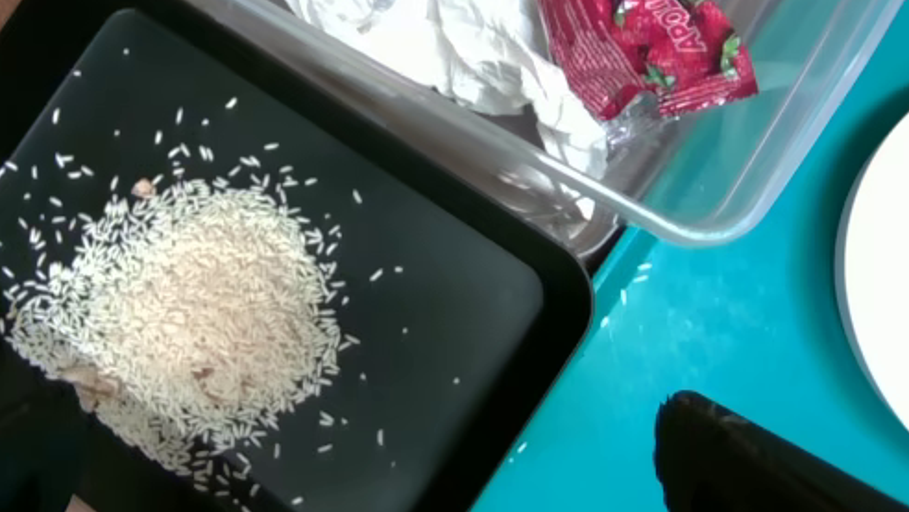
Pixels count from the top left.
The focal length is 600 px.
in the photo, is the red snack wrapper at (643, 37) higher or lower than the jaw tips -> higher
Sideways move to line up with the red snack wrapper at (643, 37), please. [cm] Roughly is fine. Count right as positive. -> 10
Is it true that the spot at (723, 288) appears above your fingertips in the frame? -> yes
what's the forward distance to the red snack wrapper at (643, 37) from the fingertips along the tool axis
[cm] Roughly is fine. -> 14
